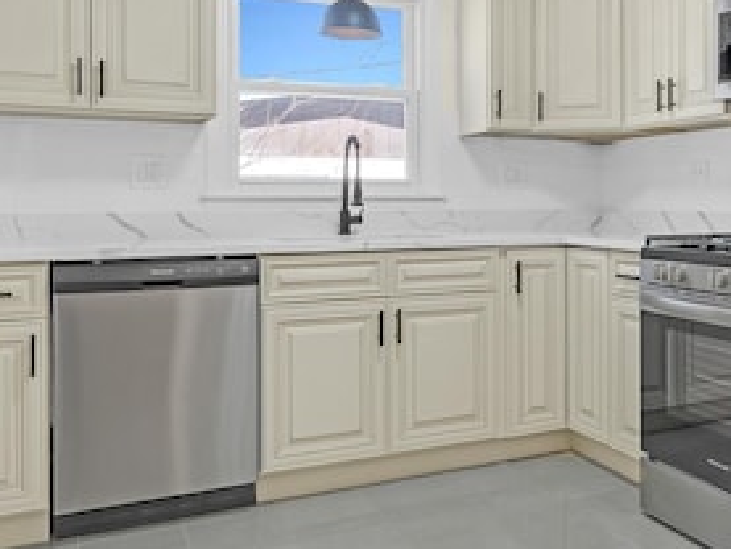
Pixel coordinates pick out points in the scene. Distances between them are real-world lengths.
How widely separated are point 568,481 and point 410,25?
220 centimetres

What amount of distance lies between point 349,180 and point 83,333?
55.0 inches

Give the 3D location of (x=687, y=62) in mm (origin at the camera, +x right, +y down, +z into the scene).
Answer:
(1274, -842, 3217)

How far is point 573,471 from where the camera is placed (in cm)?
345

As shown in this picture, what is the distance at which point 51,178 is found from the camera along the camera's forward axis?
351 centimetres

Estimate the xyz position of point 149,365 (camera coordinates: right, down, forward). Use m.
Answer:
(-0.71, 0.30, 3.10)

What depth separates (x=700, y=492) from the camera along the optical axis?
264 centimetres

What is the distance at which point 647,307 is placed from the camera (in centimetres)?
291

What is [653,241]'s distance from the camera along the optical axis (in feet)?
9.56

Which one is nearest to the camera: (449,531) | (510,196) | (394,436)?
(449,531)

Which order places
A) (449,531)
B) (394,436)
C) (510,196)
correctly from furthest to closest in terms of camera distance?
(510,196) > (394,436) > (449,531)

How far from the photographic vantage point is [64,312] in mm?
2981

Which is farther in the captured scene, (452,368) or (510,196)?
(510,196)

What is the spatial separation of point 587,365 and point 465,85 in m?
1.45

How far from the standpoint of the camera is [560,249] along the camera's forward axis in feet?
11.7

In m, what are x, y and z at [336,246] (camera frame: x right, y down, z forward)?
(-0.09, -0.11, 3.28)

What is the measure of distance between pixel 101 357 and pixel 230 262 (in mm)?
512

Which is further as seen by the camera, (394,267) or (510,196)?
(510,196)

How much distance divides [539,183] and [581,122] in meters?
0.55

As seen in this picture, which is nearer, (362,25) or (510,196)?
(362,25)

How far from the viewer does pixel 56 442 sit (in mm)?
3020

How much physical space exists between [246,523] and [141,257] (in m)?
0.97

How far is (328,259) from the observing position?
329cm
